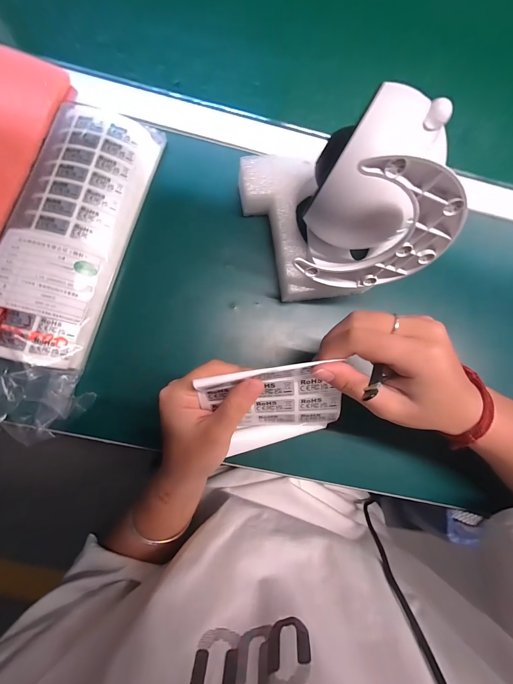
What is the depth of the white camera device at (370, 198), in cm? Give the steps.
Endpoints: (447, 98), (333, 287)
True size ~ 17.7 cm
Apparent size = sqrt((447 - 333)**2 + (287 - 98)**2) = 221 px
Focal length ~ 270 px
Distance from the camera = focal length * true size / apparent size = 270 * 17.7 / 221 = 21.6 cm
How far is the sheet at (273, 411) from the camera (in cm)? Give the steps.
Endpoints: (193, 386), (336, 362)
True size ~ 11.8 cm
Apparent size = sqrt((336 - 193)**2 + (386 - 362)**2) = 145 px
Distance from the camera = focal length * true size / apparent size = 270 * 11.8 / 145 = 22.0 cm
